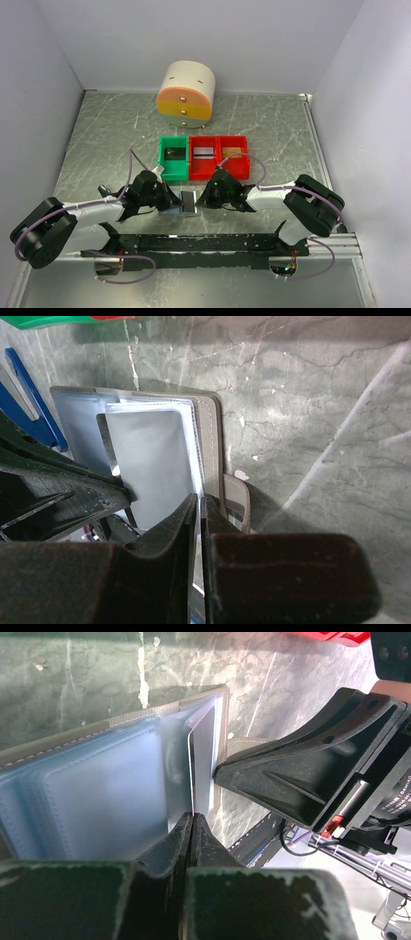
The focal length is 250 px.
1. In this image, is the blue-and-black stick located at (29,393) less than 800 mm from the tips of the fingers?
yes
2. In this image, is the cover located at (210,444) less than 70 mm from the tips of the fingers?
yes
3. In this image, is the silvery credit card located at (154,457) less than 18 mm from the tips of the fingers?
no
